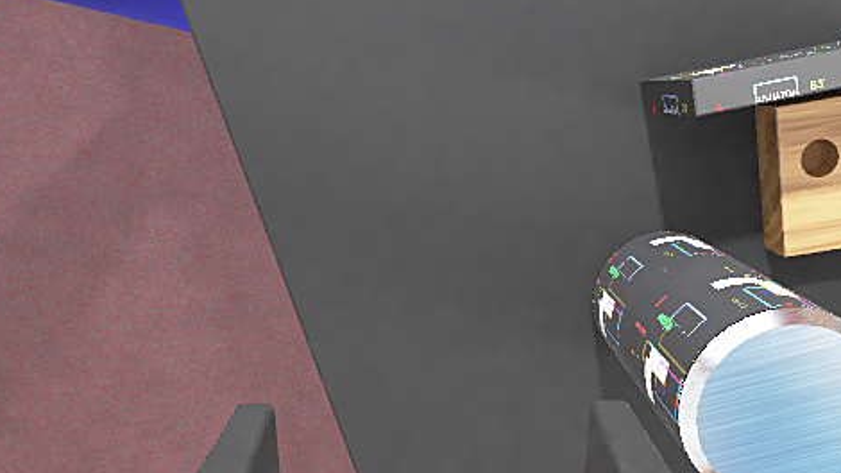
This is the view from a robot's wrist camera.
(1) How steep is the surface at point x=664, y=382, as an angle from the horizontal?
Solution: roughly 90 deg
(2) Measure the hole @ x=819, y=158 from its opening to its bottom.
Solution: roughly 1.4 cm
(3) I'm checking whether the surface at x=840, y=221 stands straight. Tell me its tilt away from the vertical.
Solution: roughly 90 deg
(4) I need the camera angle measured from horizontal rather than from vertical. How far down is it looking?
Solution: roughly 78 deg
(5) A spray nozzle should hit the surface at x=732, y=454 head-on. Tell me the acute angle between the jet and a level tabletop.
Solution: roughly 90 deg
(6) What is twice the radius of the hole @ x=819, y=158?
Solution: roughly 1.7 cm
